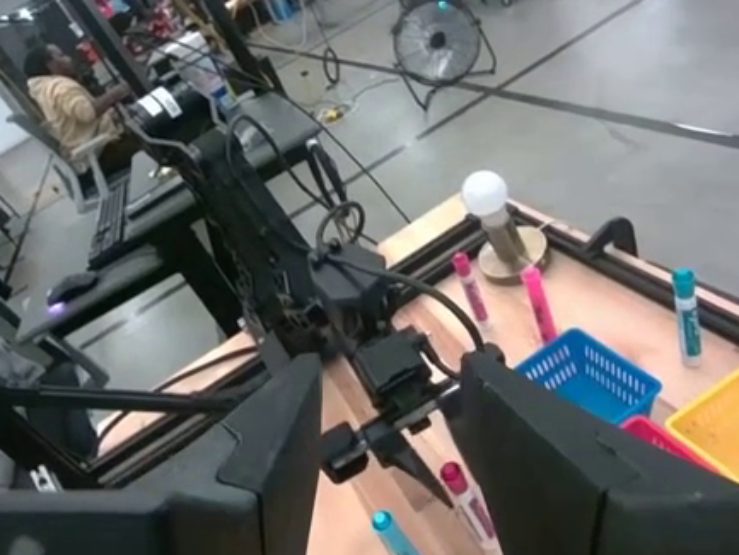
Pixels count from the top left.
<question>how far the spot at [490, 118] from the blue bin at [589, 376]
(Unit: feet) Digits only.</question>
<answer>9.0</answer>
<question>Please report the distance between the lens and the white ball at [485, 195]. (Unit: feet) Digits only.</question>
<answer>2.3</answer>
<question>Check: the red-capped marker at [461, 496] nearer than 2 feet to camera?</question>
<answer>Yes.</answer>
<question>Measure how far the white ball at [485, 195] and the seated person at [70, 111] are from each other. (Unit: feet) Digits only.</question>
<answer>10.5</answer>
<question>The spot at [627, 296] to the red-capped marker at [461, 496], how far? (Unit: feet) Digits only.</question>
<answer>1.1</answer>
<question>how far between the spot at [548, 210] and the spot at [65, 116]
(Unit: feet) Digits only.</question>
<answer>9.0</answer>
